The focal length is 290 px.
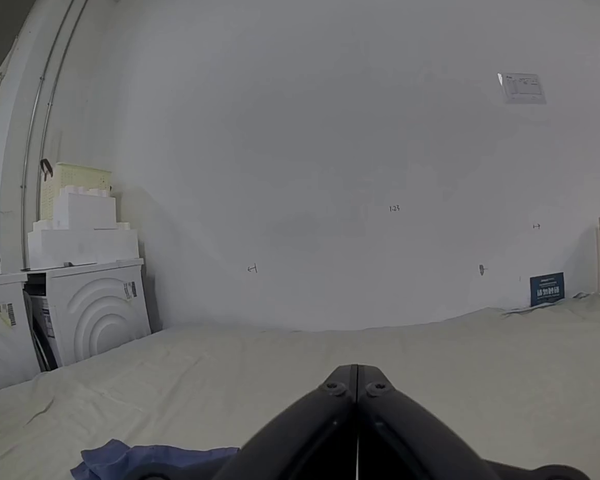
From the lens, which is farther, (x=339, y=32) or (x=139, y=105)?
(x=139, y=105)

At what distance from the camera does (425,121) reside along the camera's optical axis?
1082 millimetres

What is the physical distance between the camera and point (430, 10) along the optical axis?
104.9 centimetres

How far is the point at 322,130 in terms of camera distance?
1.217 meters

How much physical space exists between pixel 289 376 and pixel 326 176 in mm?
808

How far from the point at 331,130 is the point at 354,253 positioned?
539 millimetres

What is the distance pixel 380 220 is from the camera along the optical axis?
1147 mm

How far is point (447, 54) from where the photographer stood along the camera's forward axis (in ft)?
3.404

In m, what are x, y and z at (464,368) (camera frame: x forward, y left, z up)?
(0.582, -0.385, -0.317)

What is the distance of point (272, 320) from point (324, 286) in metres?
0.290

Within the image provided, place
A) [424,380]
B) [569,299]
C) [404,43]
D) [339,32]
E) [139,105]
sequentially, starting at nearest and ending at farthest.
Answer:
[424,380]
[569,299]
[404,43]
[339,32]
[139,105]

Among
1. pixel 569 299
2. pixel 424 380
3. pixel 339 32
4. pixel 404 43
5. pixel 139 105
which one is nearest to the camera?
pixel 424 380

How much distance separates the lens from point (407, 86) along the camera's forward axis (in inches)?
43.33

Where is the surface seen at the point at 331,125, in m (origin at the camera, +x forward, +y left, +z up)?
(1.205, -0.123, 0.497)

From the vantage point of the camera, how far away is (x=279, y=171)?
1.279 metres

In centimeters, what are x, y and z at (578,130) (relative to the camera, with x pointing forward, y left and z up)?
(84.9, -123.9, 52.3)

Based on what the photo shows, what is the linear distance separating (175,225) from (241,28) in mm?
1132

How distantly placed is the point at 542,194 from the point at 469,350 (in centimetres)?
79.4

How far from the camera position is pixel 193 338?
1.131 m

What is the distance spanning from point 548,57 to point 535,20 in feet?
0.812

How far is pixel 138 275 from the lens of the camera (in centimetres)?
135.7

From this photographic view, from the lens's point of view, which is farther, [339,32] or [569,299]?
[339,32]

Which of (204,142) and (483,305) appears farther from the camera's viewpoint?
(204,142)
